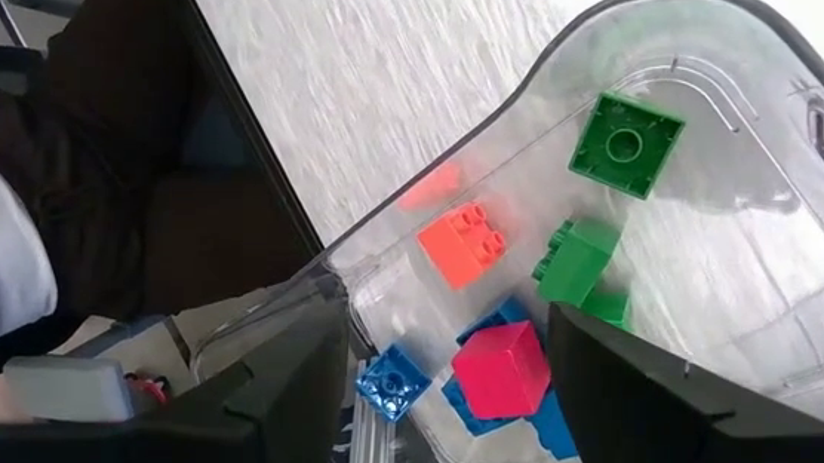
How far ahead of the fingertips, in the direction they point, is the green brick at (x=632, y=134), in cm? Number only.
9.2
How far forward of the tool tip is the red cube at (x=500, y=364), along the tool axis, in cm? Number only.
7.3
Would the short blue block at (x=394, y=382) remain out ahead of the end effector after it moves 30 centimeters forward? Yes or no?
no
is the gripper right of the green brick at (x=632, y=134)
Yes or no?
no
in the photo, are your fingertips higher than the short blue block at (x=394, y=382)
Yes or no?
yes
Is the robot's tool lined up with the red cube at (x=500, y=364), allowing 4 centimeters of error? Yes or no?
no
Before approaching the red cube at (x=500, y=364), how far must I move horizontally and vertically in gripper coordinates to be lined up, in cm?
right 2.7 and down 6.3
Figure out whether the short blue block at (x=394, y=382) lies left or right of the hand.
left
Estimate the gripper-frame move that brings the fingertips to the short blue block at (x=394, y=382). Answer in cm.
left 1.9, down 12.2 and forward 13.8
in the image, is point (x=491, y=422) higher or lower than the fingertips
lower
